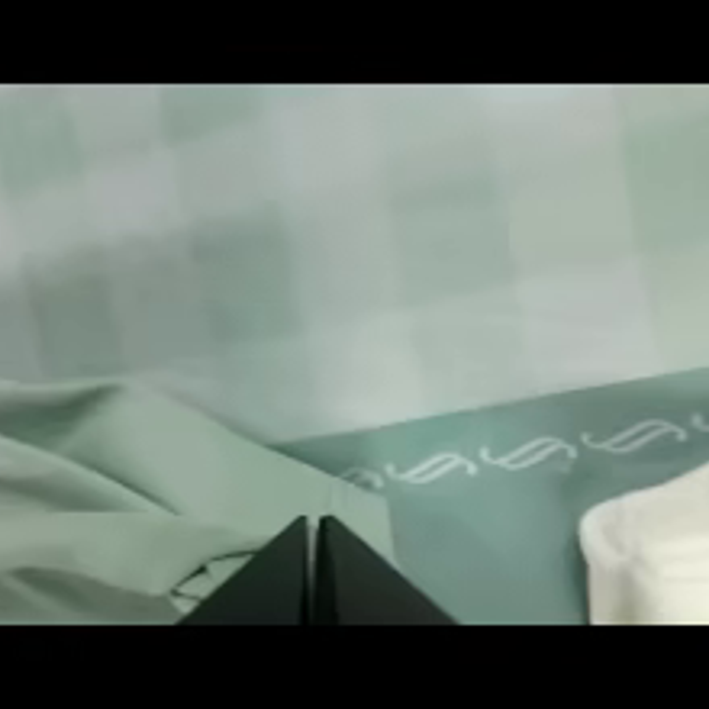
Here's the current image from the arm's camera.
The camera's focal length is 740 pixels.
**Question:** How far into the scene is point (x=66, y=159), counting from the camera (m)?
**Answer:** 0.319m

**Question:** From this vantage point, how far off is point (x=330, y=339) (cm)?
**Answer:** 29.9cm

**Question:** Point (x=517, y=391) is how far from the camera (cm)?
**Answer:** 28.2cm

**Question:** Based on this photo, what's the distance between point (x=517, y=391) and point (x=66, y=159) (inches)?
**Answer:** 8.4in

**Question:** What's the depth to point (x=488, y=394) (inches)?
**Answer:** 11.2in

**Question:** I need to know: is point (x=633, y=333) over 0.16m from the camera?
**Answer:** yes

